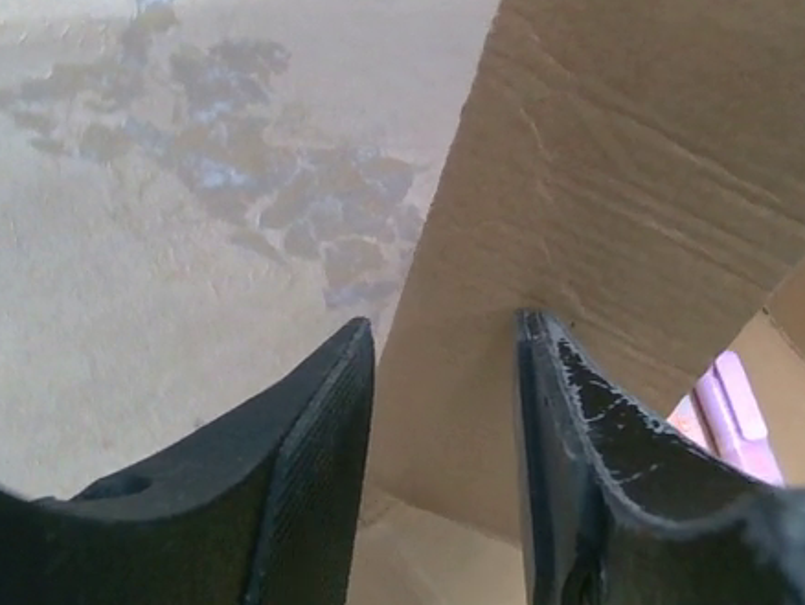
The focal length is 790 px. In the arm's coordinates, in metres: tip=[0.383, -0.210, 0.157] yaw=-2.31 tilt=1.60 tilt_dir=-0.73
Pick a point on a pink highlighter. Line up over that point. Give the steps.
Pink highlighter: at (728, 409)
Going straight down, the gripper lands at: (453, 326)
Offset right in the image ≈ 0.175 m
Offset up in the image ≈ 0.078 m, after correcting for the viewing angle (in raw pixels, the point is below the landing spot)
Image right, in the arm's axes = (cos(yaw), sin(yaw)) = (cos(-2.31), sin(-2.31)) = (-0.674, -0.739)
Image up, in the arm's axes = (-sin(yaw), cos(yaw)) = (0.739, -0.674)
Move = offset right · image right + offset up · image up = 0.175 · (-0.674, -0.739) + 0.078 · (0.739, -0.674) = (-0.060, -0.182) m
Goal = tip + move = (0.383, -0.210) + (-0.060, -0.182) = (0.323, -0.392) m
Length of the move = √((-0.060)² + (-0.182)²) = 0.192 m
Lined up before moving (within 0.02 m)? 0.192 ≥ 0.02, so no
